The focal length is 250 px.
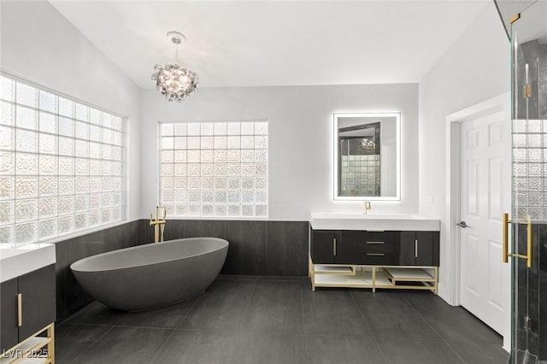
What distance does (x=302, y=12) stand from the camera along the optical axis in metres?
2.37

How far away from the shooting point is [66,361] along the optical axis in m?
1.91

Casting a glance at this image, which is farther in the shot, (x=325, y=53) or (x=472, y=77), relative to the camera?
(x=325, y=53)

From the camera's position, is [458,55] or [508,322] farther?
[458,55]

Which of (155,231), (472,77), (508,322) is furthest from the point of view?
(155,231)

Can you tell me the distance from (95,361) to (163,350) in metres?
0.48

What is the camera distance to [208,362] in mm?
1893

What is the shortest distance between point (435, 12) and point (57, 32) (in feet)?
11.7

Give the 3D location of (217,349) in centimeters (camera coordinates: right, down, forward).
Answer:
(-45, 136, 206)

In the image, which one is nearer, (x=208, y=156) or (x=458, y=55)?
(x=458, y=55)

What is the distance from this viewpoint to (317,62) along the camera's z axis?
3146mm

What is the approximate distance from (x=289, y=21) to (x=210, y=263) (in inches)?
106

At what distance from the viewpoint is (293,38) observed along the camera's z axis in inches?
108

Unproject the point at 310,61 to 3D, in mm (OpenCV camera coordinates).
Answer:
(458, -1488, 3115)

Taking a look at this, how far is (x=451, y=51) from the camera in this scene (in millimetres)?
2758

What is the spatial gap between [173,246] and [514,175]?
3498 mm

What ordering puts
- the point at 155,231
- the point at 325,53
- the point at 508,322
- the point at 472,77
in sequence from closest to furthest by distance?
the point at 508,322 < the point at 472,77 < the point at 325,53 < the point at 155,231

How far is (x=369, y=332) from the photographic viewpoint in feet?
7.52

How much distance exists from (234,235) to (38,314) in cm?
227

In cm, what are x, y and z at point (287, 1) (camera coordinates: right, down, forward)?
(13, -162, 226)

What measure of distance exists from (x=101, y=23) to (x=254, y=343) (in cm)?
340

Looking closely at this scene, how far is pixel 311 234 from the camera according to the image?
3400 millimetres

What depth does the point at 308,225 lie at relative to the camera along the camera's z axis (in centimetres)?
369
